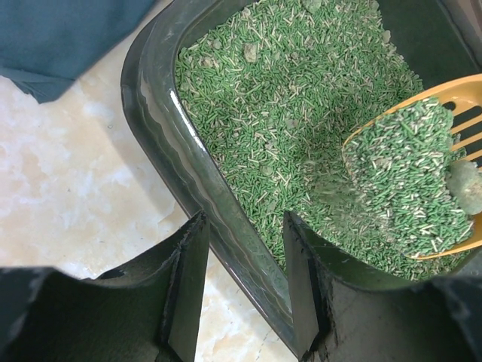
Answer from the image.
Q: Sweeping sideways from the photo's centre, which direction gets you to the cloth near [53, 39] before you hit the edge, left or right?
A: left
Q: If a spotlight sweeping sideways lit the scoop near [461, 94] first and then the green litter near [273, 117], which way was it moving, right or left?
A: left
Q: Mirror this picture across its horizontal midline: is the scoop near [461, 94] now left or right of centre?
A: right
